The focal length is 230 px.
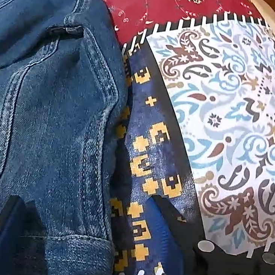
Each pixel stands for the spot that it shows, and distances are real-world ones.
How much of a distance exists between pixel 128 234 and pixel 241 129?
83 mm

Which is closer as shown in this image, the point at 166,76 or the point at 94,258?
the point at 94,258

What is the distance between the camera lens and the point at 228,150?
11.9 centimetres

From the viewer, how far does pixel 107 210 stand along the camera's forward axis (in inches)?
4.27

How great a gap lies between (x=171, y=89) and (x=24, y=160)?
0.324ft

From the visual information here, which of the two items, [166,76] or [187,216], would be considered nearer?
[187,216]

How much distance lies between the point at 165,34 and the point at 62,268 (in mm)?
160

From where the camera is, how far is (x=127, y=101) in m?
0.145

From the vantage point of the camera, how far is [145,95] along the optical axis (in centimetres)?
14.2

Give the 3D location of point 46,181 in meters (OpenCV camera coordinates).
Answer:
(-0.048, 0.024, 0.116)

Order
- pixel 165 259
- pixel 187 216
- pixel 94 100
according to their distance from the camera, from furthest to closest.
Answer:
pixel 94 100, pixel 187 216, pixel 165 259

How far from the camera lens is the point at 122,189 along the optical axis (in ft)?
0.410

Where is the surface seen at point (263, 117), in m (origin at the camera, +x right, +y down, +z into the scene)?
(0.076, -0.012, 0.123)

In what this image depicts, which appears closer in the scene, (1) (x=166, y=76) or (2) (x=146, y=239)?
(2) (x=146, y=239)

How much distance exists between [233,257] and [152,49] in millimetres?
133

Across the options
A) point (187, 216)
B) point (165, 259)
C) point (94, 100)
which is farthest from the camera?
point (94, 100)

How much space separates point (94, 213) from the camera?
0.351 feet

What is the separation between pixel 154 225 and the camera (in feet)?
0.342

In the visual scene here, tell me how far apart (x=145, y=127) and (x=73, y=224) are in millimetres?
67

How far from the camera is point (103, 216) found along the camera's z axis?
107mm

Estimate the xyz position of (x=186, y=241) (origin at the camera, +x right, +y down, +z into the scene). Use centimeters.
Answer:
(2.1, 3.9, 8.1)

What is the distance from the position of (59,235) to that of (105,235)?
2.3 centimetres

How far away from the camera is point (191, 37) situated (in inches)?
5.98
